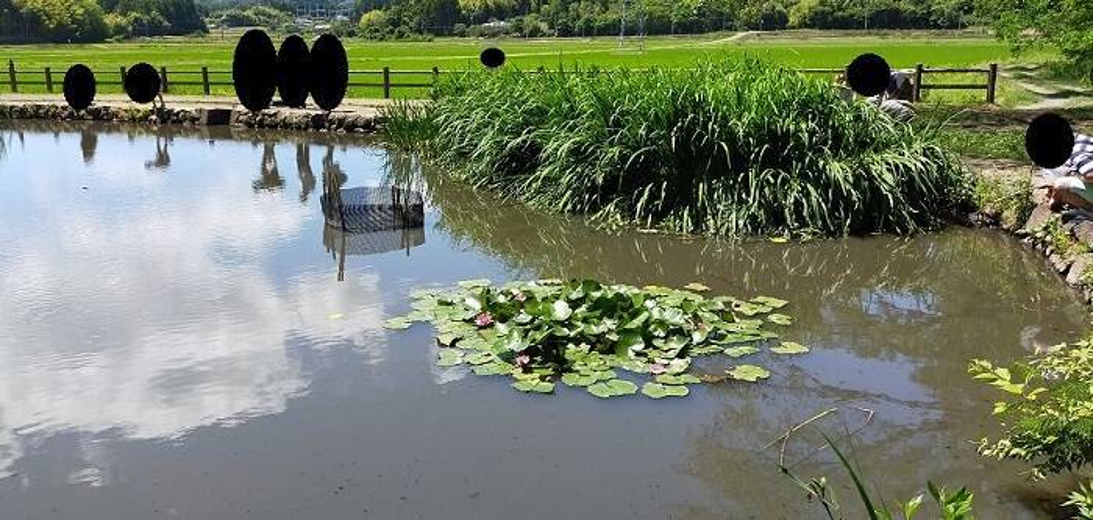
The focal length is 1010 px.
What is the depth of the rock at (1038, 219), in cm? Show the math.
Endpoints: (1024, 230), (1049, 209)
Actual size: about 28.7 cm
Size in pixels = sqrt((1049 - 1024)^2 + (230 - 209)^2) = 33 px
Depth = focal length * actual size / size in pixels = 1010 * 28.7 / 33 = 878.4 cm
